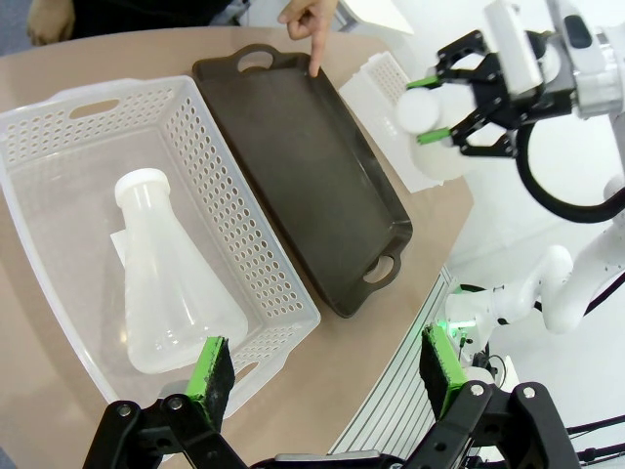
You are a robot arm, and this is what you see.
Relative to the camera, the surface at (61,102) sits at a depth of 21.9 centimetres.
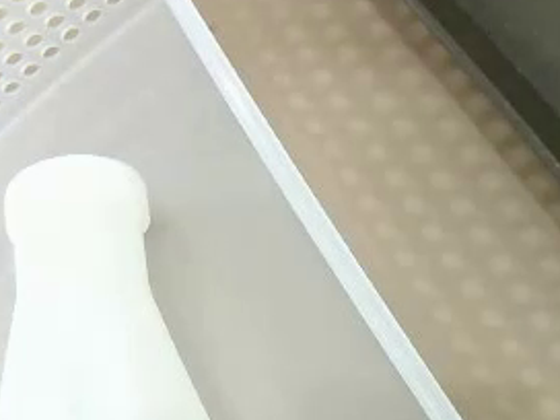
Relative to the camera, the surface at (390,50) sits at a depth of 27.0 centimetres.
